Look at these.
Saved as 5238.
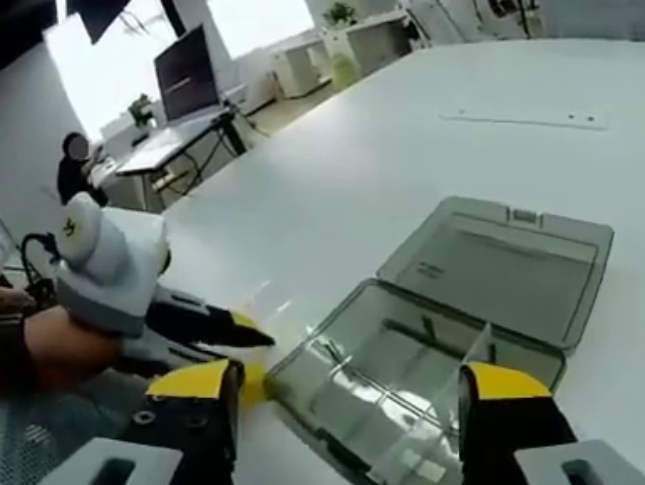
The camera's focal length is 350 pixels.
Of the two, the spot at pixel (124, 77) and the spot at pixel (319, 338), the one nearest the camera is the spot at pixel (319, 338).
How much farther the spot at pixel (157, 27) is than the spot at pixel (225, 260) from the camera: 115 in.
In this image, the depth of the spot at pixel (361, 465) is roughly 7 in.
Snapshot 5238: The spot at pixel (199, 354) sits 9 in from the camera.
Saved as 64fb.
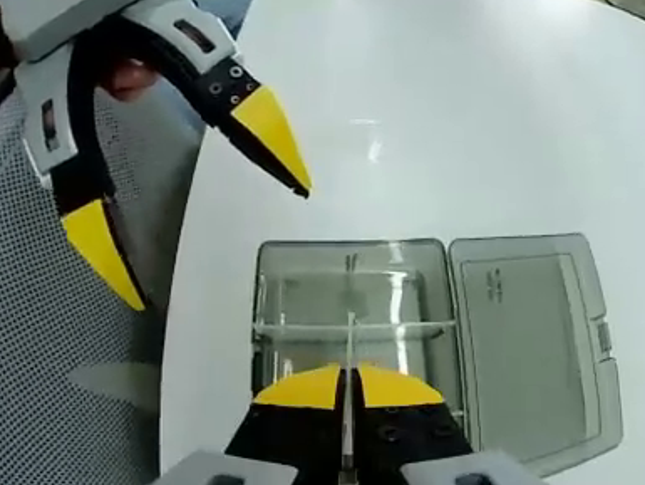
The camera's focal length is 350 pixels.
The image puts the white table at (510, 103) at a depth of 13 in.
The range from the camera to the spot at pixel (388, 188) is 11 in.
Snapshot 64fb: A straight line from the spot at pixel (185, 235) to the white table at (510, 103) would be 14 in long.
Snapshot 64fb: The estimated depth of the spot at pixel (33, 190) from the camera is 7 in.
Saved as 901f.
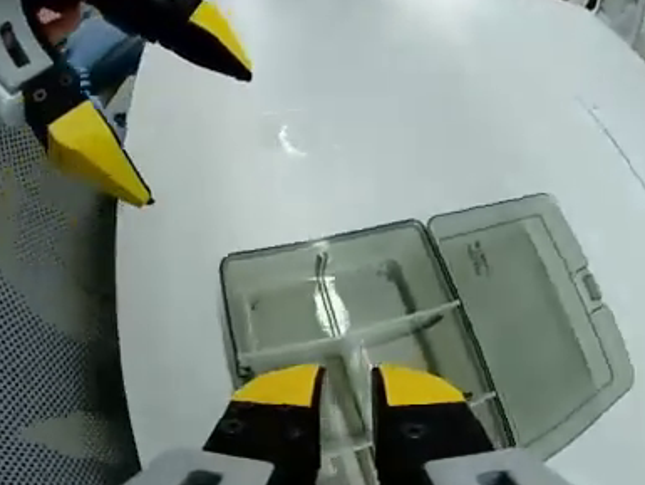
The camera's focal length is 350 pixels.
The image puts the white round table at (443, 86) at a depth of 14 in.
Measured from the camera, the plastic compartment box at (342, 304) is 9 in away.
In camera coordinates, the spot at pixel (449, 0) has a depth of 19 in.
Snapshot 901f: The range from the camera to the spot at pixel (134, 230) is 9 in.
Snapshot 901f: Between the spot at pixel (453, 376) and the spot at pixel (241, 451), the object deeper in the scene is the spot at pixel (453, 376).
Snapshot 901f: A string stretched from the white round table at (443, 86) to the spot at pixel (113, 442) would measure 17 in.
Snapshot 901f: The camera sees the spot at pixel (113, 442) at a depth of 7 in.
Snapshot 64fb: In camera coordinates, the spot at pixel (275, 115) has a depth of 5 in.
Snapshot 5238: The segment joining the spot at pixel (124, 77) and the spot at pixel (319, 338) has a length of 173 in.
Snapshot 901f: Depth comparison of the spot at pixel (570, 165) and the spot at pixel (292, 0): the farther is the spot at pixel (292, 0).
